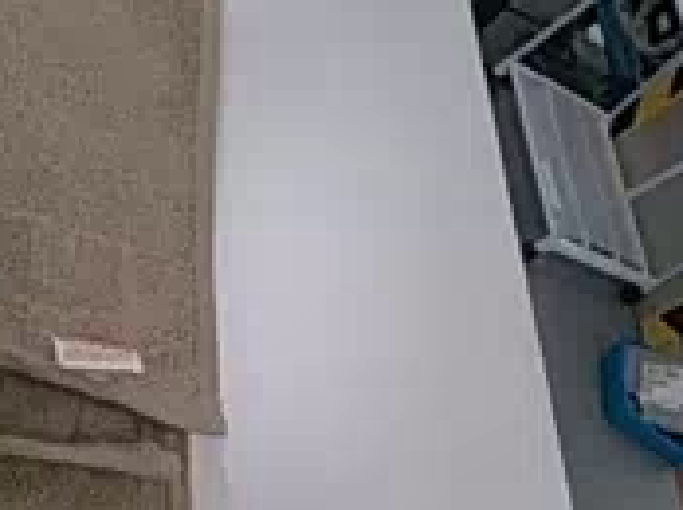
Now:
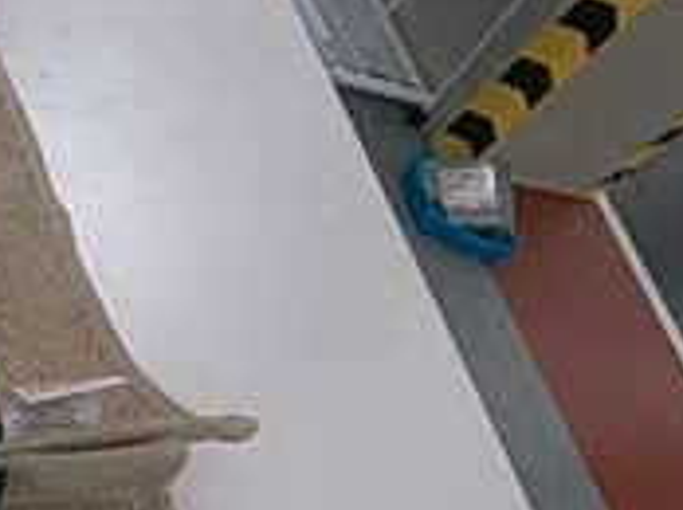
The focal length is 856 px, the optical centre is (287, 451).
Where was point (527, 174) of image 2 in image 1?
out of view
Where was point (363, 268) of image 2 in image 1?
out of view
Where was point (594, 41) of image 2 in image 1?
out of view
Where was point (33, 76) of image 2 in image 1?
out of view
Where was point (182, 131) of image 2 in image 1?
out of view
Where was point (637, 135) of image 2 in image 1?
out of view
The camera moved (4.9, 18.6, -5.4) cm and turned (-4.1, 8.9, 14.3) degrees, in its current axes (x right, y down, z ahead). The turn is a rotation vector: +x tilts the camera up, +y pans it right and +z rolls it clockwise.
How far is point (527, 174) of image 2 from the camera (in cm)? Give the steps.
Match in image 1: out of view, so can't triangulate
Depth ≈ 249.0 cm
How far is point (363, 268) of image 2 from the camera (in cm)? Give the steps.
Match in image 1: out of view, so can't triangulate
Depth ≈ 42.6 cm
